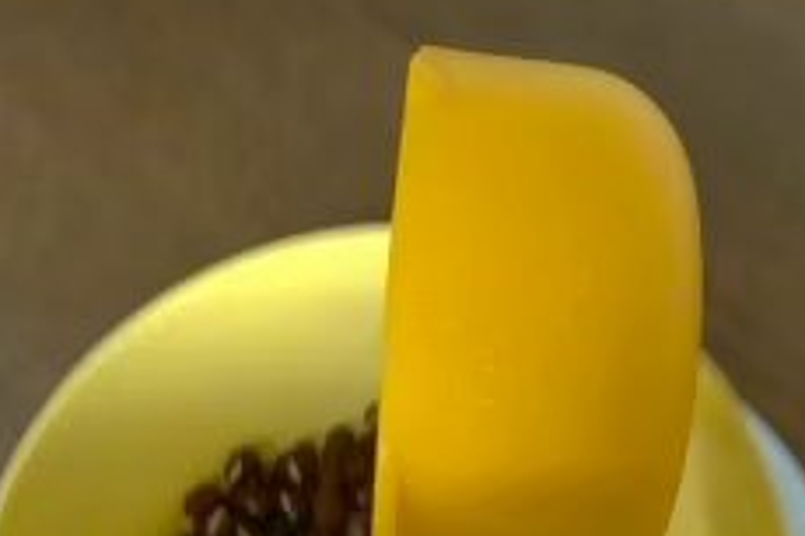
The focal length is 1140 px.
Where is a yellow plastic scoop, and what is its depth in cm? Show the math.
Location: (544, 296)
Edge pixels: (382, 427), (686, 444)
Size in pixels = √((686 - 382)² + (444 - 427)²) = 304 px
Physical size ≈ 3.0 cm
Distance from the camera = focal length × physical size / size in pixels = 1140 × 3.0 / 304 = 11.2 cm
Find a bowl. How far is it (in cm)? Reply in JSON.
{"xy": [236, 366], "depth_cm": 20.2}
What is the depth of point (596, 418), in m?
0.109
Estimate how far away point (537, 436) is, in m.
0.109
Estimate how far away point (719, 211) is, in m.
0.295
